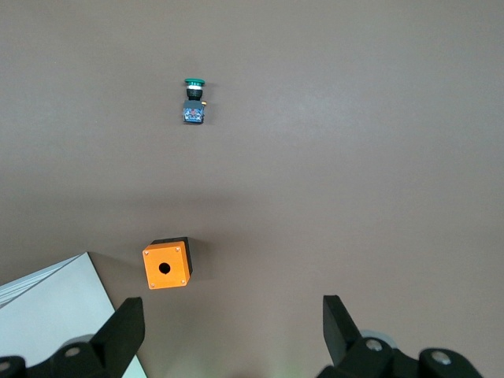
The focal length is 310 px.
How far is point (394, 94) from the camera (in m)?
0.582
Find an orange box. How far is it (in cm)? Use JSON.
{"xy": [167, 256], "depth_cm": 56.8}
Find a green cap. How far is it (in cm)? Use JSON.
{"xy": [191, 80], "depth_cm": 55.3}
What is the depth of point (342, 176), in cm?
60.6
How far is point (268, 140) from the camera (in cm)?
59.6
